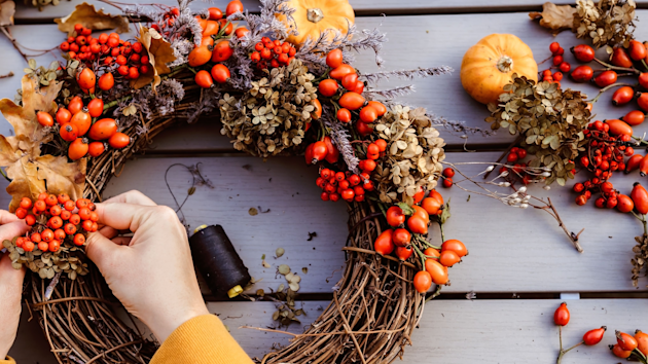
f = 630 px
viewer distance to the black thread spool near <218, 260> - 57 cm
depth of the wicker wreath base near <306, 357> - 54 cm
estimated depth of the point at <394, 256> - 54 cm
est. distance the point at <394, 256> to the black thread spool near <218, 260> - 15 cm
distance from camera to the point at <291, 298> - 60 cm
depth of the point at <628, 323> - 60 cm
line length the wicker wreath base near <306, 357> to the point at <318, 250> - 12 cm
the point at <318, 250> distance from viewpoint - 62 cm
